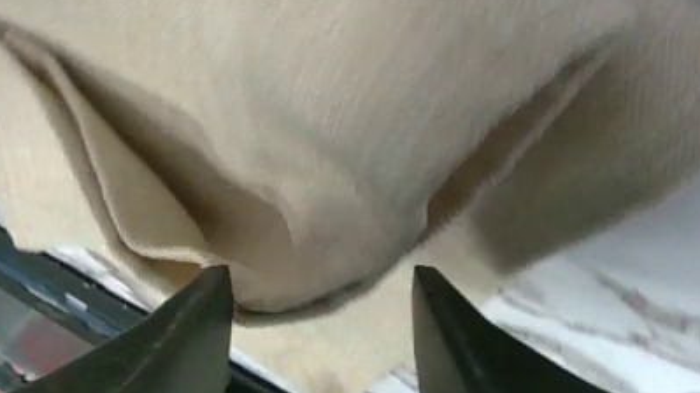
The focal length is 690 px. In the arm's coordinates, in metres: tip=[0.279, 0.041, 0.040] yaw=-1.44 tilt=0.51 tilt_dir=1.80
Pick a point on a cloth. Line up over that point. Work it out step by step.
Cloth: at (244, 18)
Where the gripper would land: (334, 259)
Gap right in the picture: about -0.025 m
Gap up in the picture: about 0.048 m
Picture right, in the arm's axes = (cos(yaw), sin(yaw)) = (cos(-1.44), sin(-1.44)) = (0.130, -0.991)
Picture up, in the arm's axes = (-sin(yaw), cos(yaw)) = (0.991, 0.130)
Move = gap right * picture right + gap up * picture up = -0.025 * (0.130, -0.991) + 0.048 * (0.991, 0.130) = (0.044, 0.031) m
Target = tip + move = (0.279, 0.041) + (0.044, 0.031) = (0.323, 0.072) m
Distance to move = sqrt(0.044^2 + 0.031^2) = 0.054 m
Already lined up (within 0.02 m)? 0.054 >= 0.02, so no
